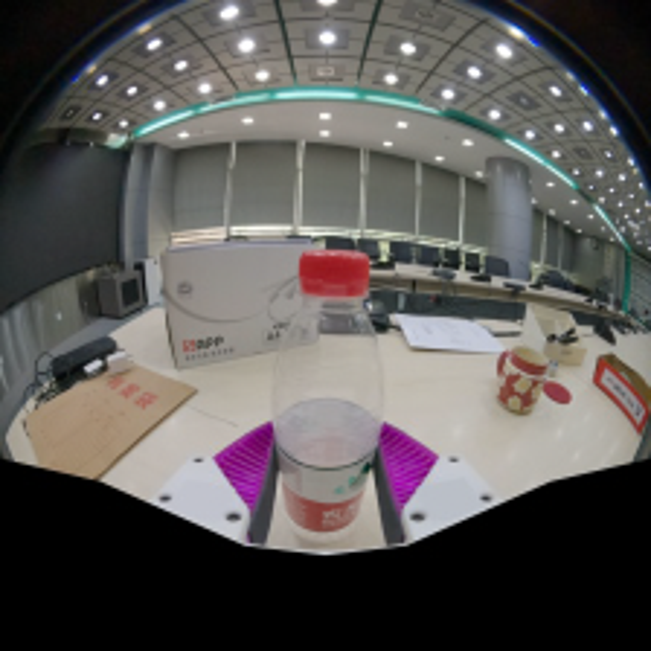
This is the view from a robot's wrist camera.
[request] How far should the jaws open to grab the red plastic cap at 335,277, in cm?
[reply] roughly 1.9 cm
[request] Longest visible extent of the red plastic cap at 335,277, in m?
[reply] roughly 0.028 m
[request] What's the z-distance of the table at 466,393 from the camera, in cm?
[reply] roughly 38.1 cm
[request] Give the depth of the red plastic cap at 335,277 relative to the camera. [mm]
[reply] roughly 100 mm
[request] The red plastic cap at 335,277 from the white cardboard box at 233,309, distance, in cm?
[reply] roughly 38.4 cm
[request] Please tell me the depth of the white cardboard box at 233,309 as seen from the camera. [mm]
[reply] roughly 443 mm
